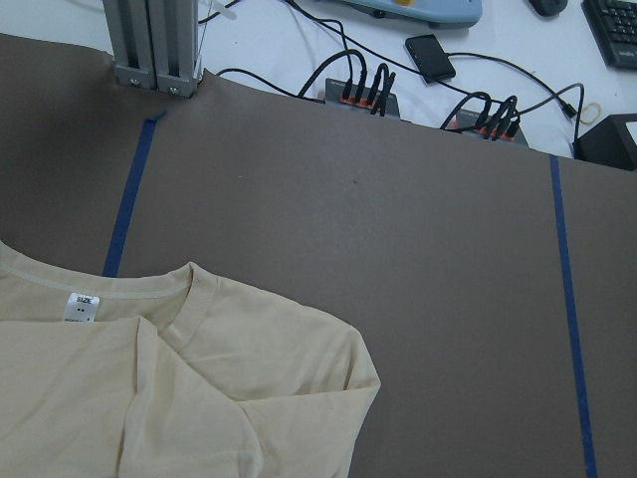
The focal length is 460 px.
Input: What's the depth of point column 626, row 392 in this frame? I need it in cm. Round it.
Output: 41cm from the camera.
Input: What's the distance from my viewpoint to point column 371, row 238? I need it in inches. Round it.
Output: That's 16in.
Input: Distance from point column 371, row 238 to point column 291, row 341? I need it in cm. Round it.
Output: My estimate is 12cm.
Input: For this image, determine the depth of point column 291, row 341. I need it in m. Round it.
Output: It's 0.36m away.
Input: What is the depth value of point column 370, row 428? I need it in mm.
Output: Somewhere near 349mm.
